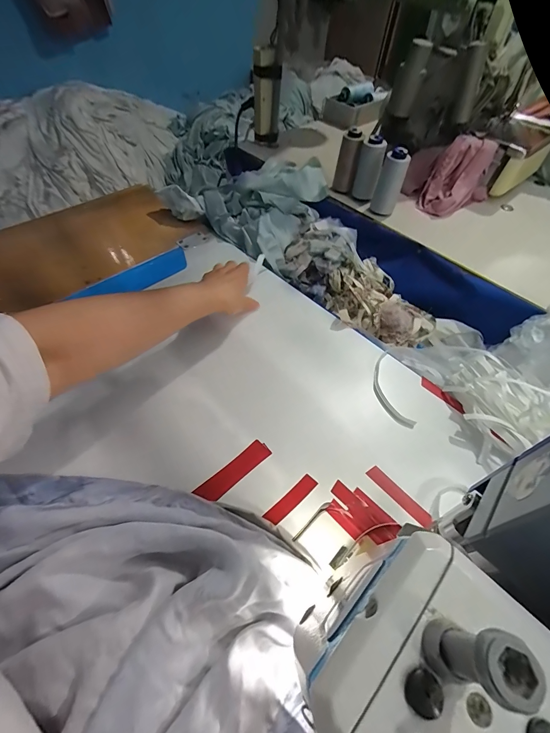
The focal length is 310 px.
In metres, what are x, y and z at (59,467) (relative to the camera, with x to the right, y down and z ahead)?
(-0.252, 0.118, 0.365)

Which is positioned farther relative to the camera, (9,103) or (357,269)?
(9,103)

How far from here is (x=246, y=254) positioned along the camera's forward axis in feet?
2.027

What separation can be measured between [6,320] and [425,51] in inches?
32.18

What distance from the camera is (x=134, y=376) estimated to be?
0.442 m

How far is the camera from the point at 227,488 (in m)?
0.362

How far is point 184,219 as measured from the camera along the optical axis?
2.229ft

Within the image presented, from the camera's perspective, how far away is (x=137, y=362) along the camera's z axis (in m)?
0.452

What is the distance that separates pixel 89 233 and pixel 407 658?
78.7cm

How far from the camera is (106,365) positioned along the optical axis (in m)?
0.327

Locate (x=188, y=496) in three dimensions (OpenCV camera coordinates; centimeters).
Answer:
(-9.6, 14.5, 34.7)

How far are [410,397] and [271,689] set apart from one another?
1.157ft

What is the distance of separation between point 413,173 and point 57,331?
29.40 inches

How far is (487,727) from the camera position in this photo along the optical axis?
10.6cm

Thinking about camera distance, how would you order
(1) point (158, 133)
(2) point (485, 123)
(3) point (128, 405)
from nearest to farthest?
(3) point (128, 405) < (2) point (485, 123) < (1) point (158, 133)

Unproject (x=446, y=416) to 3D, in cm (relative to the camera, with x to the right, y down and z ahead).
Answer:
(23.8, 6.9, 43.1)

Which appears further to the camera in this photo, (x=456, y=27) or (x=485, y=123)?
(x=485, y=123)

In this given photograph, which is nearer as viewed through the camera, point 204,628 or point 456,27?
point 204,628

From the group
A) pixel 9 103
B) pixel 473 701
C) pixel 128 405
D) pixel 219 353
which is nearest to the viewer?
pixel 473 701

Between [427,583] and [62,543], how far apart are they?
31.9cm

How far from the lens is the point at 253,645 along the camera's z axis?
0.899ft

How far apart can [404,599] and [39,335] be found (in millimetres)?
314

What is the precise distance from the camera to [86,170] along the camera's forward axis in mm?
1638
